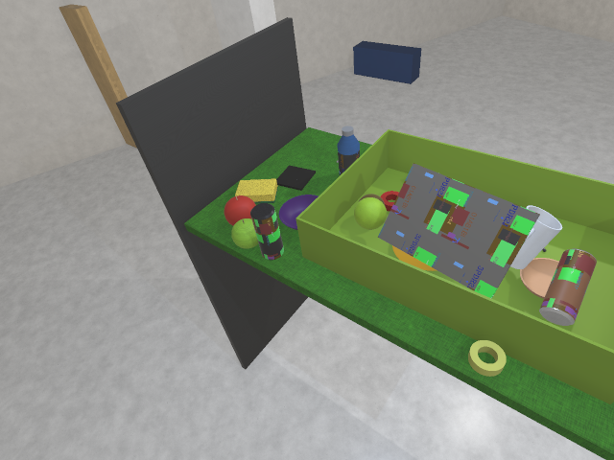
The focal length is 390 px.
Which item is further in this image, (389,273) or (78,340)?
(78,340)

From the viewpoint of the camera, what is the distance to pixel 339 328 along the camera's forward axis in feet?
5.574

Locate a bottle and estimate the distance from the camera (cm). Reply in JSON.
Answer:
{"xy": [347, 149], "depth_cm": 101.0}

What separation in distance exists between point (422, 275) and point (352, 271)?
6.58 inches

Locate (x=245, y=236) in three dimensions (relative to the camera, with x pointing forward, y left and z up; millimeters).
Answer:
(894, 141, -14)

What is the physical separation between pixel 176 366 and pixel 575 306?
148.7 centimetres

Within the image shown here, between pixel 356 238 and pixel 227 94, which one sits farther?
pixel 227 94

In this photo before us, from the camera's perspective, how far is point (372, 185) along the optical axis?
1.056 m

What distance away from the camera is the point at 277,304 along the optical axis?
163.0cm

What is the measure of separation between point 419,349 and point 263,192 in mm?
562

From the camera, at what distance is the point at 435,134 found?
271.3cm

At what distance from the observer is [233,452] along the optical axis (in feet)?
4.547

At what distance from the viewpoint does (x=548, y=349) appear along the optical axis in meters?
0.611

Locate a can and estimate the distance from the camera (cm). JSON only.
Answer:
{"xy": [568, 287], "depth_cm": 66.8}

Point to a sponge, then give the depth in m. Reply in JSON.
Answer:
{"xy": [258, 190], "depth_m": 1.051}

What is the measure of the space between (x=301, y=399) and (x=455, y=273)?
3.279 feet

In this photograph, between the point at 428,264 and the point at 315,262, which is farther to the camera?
the point at 315,262

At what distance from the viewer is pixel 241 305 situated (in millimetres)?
1420

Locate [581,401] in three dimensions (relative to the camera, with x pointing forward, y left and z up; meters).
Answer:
(0.612, -0.430, -0.268)

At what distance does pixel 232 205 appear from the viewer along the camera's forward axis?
0.951 meters
